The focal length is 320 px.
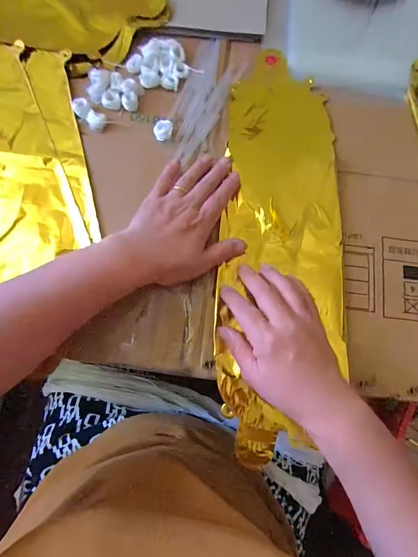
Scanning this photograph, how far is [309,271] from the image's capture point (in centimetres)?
33.8

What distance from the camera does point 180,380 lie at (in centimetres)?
57.9

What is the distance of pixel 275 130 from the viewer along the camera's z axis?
1.264 ft

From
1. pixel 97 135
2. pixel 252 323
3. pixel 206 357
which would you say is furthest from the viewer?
pixel 97 135

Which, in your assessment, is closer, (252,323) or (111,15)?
(252,323)

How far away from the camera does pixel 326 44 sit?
58.7 centimetres

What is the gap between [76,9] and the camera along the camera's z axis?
17.43 inches

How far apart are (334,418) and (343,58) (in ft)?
2.099

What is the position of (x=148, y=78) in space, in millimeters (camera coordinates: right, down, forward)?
(-75, -247, 393)

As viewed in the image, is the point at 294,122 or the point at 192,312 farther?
the point at 294,122

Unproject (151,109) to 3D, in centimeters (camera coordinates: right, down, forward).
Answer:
(-7.1, -20.7, 39.2)

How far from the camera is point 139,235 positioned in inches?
12.10

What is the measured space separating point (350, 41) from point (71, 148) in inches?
21.31

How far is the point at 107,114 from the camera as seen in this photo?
382mm

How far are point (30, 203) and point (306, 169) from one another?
0.312 metres

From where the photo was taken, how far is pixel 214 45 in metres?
0.423

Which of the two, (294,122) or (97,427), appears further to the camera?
(97,427)

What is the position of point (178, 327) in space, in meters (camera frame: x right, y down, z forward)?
(-0.032, 0.050, 0.330)

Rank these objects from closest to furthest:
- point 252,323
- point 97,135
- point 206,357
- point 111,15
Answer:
1. point 252,323
2. point 206,357
3. point 97,135
4. point 111,15

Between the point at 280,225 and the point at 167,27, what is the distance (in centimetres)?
30.9

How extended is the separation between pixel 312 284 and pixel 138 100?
30.2 centimetres

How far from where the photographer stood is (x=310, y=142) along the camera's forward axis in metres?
0.378

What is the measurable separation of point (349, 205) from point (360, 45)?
41.3cm
